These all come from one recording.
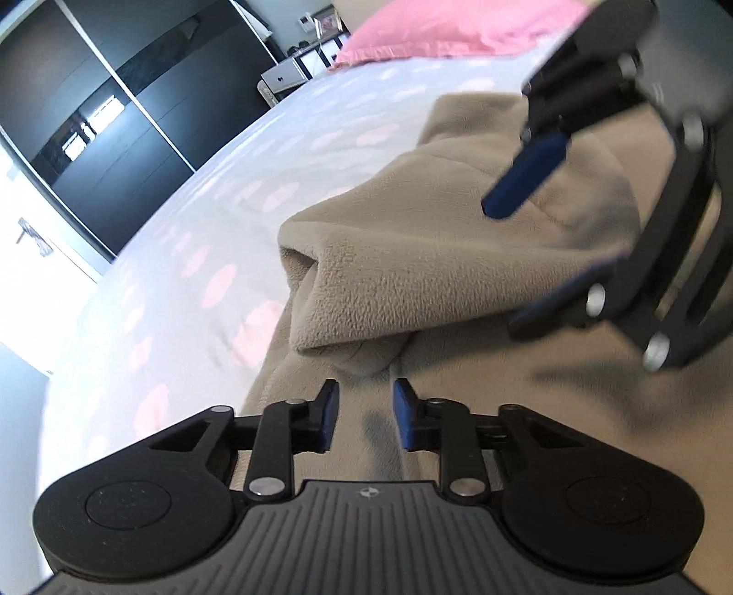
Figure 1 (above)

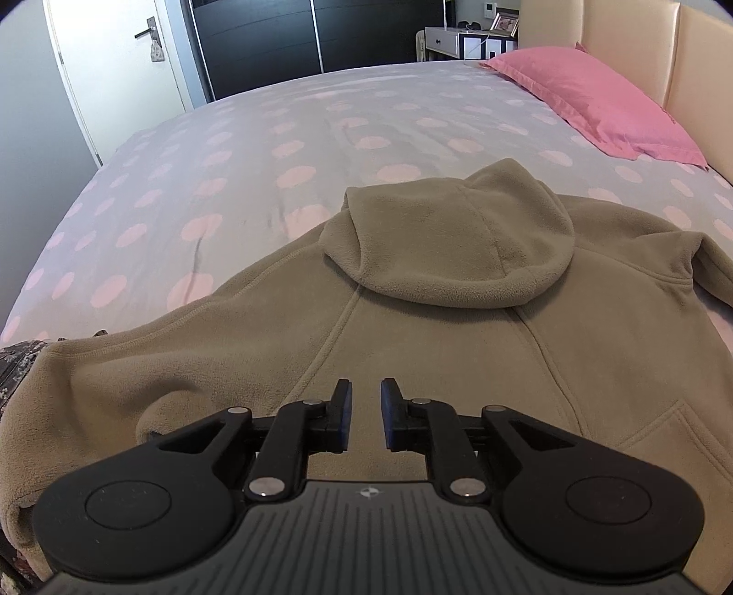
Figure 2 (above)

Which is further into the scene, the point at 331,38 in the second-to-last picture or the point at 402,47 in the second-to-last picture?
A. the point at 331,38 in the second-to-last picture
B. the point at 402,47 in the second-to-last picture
A
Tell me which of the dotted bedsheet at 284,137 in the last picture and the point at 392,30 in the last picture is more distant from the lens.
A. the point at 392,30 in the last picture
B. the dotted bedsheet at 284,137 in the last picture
A
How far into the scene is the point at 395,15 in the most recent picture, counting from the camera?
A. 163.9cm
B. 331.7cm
A
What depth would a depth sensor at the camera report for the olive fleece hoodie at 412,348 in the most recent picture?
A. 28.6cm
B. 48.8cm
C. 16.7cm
A
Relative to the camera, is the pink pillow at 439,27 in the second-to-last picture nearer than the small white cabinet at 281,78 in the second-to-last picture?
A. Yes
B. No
A
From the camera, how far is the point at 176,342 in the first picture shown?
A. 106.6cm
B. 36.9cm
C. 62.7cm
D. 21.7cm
B
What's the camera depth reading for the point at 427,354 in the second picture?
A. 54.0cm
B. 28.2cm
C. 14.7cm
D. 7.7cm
B
